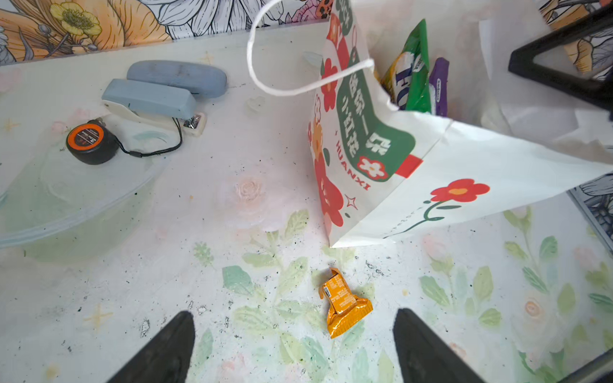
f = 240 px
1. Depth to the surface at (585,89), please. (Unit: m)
0.169
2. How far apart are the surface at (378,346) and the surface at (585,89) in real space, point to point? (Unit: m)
0.323
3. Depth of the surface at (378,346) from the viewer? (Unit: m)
0.338
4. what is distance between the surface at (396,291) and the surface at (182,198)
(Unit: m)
0.347
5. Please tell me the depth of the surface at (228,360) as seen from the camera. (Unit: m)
0.305
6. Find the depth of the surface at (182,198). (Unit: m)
0.363
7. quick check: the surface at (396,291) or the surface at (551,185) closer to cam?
surface at (551,185)
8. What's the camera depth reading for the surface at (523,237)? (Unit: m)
0.430
